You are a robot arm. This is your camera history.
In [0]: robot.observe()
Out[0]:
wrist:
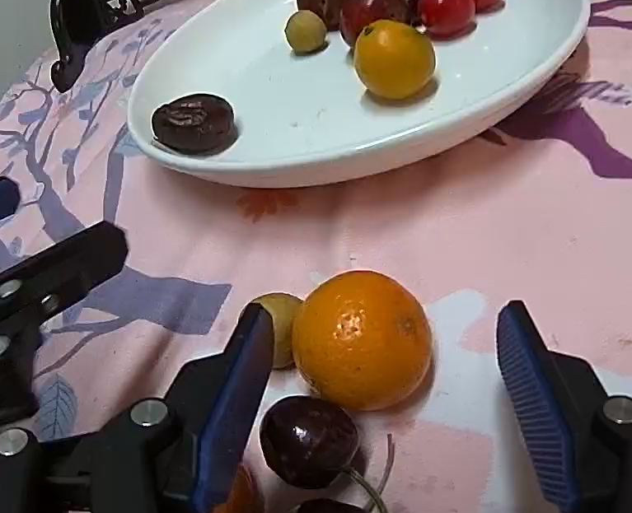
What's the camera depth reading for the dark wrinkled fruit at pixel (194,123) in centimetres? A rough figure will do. The camera is 23 cm from the dark wrinkled fruit at pixel (194,123).
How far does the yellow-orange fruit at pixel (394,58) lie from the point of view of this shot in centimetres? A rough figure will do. About 21 cm from the camera.
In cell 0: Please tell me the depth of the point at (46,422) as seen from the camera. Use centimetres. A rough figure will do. That's 19 cm.
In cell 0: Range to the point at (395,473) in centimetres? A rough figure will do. 14 cm, roughly.
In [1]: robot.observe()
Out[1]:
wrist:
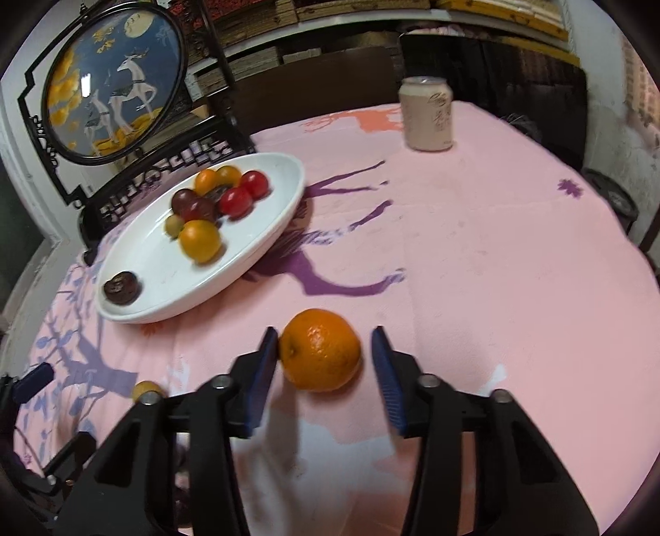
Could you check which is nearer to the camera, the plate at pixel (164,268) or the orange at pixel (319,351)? the orange
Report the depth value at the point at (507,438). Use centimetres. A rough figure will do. It's about 5 cm away.
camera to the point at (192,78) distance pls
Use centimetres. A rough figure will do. The point at (192,78) sits about 79 cm away.
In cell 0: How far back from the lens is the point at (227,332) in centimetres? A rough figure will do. The depth is 19 cm.
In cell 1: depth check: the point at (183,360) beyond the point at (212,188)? No
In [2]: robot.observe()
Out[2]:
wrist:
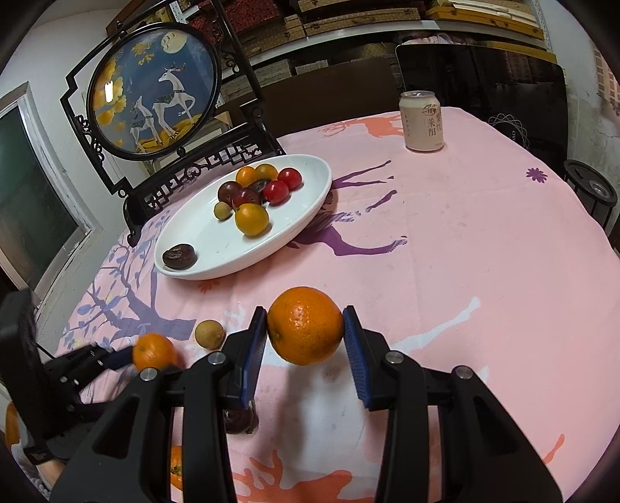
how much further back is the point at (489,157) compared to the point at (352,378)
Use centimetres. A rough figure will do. 11 cm behind.
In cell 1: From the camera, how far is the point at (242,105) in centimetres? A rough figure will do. About 90 cm from the camera.
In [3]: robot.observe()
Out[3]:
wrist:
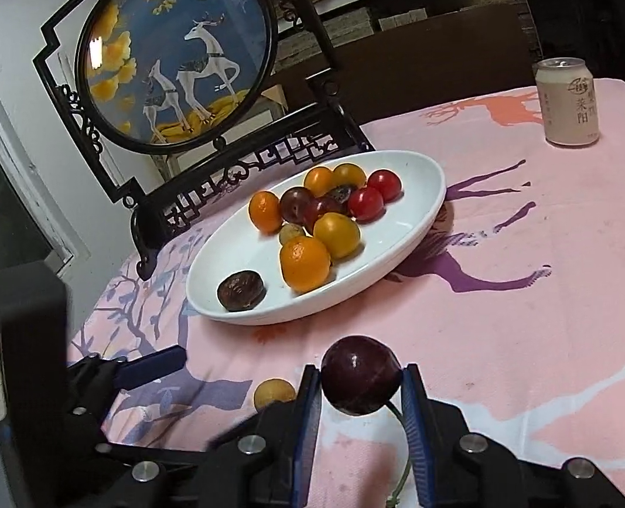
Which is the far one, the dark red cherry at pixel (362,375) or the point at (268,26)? The point at (268,26) is deeper.
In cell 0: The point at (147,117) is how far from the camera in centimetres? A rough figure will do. The point at (147,117) sits about 25 cm away.
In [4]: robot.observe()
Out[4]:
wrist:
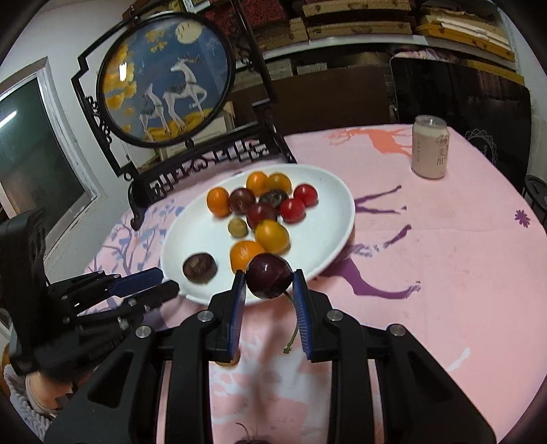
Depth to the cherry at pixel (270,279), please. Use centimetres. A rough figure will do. The depth is 12 cm.
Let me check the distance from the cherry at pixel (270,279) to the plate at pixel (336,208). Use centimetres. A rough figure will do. It's about 16 cm.
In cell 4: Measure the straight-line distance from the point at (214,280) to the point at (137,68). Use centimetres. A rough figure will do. ~43 cm
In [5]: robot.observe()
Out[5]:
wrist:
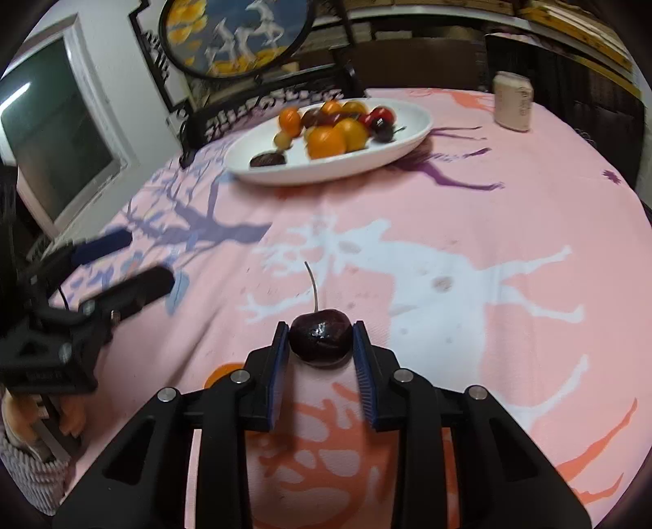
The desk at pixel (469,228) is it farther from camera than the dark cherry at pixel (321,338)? Yes
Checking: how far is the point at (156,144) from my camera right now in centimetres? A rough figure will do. Depth: 104 cm.
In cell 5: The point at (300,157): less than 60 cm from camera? Yes
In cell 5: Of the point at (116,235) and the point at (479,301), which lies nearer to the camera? It's the point at (479,301).
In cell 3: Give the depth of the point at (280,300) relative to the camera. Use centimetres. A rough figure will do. Around 29 cm.
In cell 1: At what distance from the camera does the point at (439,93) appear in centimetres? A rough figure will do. Roughly 21 cm.
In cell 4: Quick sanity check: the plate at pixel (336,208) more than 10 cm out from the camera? Yes
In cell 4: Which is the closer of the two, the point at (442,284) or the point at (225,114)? It's the point at (442,284).
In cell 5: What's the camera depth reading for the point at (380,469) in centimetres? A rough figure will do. I'd estimate 8 cm.
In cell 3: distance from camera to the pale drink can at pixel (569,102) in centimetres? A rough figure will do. It's 26 cm away.
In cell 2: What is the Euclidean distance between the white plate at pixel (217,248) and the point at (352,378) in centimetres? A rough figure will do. Close to 21 cm.
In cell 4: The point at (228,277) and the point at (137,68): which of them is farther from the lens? I think the point at (137,68).
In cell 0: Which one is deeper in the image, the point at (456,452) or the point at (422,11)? The point at (422,11) is further away.
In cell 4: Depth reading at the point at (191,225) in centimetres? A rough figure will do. It's 32 cm away.
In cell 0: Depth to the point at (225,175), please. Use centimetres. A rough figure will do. 19 cm or so.
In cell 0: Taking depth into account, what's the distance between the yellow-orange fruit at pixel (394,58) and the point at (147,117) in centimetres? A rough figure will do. Roughly 13 cm.
